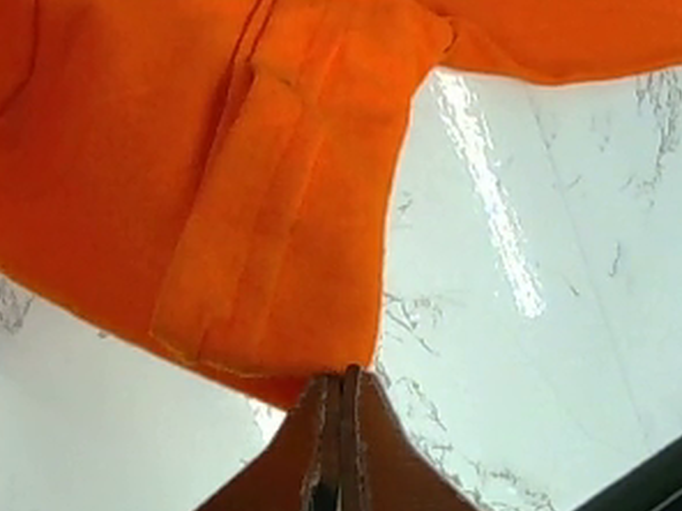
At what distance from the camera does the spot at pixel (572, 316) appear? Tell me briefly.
I'd estimate 13.3 in.
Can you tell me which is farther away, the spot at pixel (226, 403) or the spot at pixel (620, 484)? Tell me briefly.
The spot at pixel (620, 484) lies farther out.
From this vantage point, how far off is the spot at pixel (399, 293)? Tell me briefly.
12.0 in from the camera.
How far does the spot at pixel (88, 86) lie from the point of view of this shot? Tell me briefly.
About 8.9 in.
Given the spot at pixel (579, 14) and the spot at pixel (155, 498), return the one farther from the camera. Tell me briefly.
The spot at pixel (579, 14) is deeper.
